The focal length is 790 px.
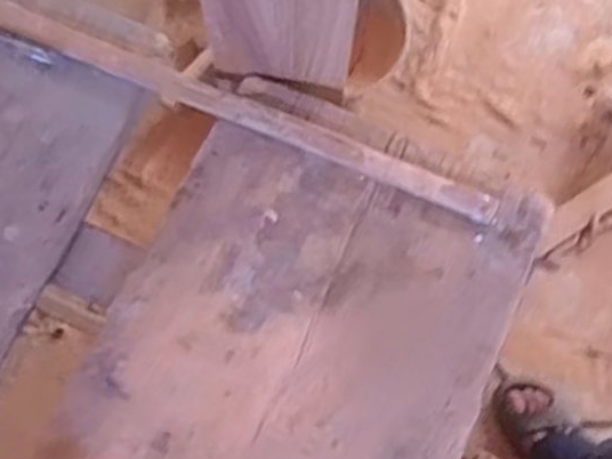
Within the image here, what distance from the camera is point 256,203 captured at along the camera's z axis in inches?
26.56

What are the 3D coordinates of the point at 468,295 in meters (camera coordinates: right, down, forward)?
(0.133, 0.054, 0.645)

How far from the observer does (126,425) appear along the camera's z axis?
2.002 feet

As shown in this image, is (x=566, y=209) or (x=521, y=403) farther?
(x=566, y=209)

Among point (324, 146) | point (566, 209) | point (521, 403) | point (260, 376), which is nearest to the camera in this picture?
point (260, 376)

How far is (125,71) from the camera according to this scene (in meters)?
0.708

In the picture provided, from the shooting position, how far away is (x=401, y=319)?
25.19 inches

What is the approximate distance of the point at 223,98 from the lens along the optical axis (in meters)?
0.702

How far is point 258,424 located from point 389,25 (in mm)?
1067

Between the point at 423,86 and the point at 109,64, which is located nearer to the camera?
the point at 109,64

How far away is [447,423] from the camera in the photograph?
0.615 metres

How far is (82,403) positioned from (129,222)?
2.701ft

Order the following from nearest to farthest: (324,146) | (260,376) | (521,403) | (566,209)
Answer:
(260,376)
(324,146)
(521,403)
(566,209)

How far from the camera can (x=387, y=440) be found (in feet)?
1.994

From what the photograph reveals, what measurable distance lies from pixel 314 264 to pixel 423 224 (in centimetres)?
9.8

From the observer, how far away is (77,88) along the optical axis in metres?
0.710

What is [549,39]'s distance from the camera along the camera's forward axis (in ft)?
5.067

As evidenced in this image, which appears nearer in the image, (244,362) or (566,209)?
(244,362)

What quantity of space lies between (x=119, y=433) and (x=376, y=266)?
24.4cm

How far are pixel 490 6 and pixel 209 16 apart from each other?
1050mm

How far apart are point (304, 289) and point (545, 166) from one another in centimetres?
91.5

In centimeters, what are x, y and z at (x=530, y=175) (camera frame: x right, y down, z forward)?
(41.0, -9.9, 145.1)

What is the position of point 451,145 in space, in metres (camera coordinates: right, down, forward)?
(0.272, -0.157, 1.481)
